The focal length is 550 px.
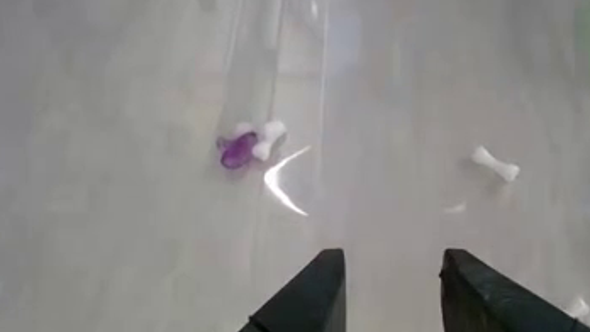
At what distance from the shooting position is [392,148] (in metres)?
0.282

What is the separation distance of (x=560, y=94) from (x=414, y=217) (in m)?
0.124

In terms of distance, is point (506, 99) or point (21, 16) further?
point (21, 16)

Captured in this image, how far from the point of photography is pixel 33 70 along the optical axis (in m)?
0.336

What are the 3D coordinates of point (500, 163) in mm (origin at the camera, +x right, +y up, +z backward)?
(104, 1, -269)

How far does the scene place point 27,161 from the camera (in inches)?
11.44

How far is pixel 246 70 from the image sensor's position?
326 millimetres

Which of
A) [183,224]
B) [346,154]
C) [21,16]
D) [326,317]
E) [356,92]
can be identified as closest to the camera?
[326,317]

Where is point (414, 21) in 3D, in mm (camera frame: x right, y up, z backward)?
(77, 92, -348)

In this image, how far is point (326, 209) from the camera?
260 millimetres

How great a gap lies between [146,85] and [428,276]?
19.0 cm

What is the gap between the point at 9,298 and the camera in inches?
9.54

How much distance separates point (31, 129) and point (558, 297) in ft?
0.898

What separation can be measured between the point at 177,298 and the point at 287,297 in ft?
0.542

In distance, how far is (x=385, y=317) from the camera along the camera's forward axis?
0.224 metres

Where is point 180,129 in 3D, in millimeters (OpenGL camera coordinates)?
(-59, 19, -299)

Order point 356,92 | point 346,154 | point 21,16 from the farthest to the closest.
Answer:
1. point 21,16
2. point 356,92
3. point 346,154

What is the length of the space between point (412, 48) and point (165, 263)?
0.191 meters

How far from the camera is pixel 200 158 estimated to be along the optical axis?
0.285 metres

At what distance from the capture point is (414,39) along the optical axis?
1.105 feet

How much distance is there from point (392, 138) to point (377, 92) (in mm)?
36

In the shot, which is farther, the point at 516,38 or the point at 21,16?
the point at 21,16
